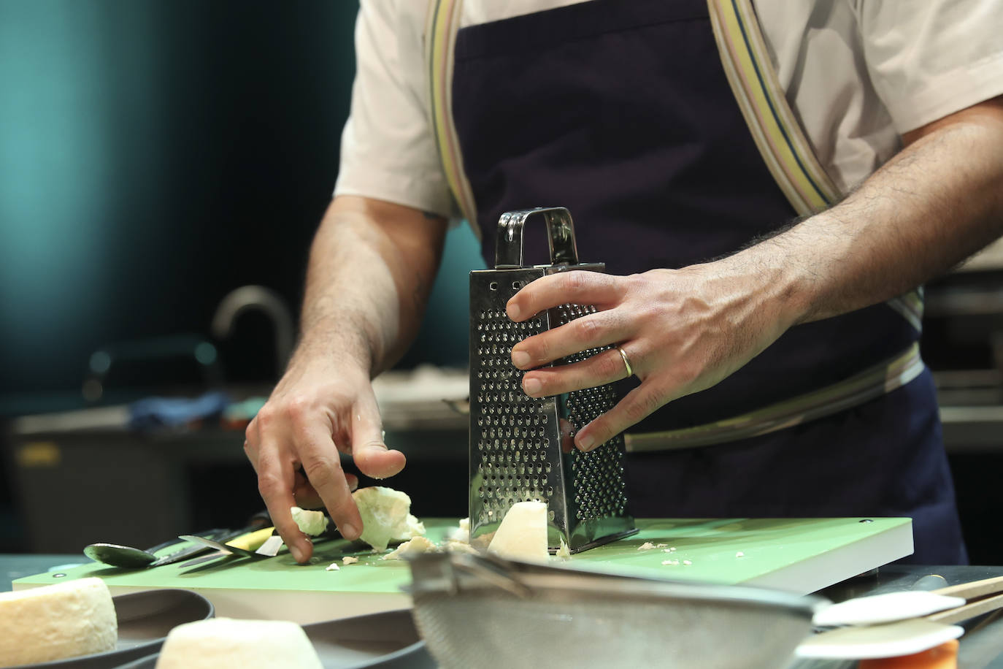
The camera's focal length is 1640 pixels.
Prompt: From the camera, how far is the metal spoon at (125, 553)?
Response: 42.7 inches.

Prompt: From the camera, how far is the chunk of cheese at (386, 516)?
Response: 43.2 inches.

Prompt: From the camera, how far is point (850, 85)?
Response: 48.4 inches.

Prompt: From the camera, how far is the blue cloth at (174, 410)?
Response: 100.3 inches.

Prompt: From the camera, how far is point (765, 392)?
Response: 49.3 inches.

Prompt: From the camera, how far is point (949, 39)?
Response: 45.4 inches.

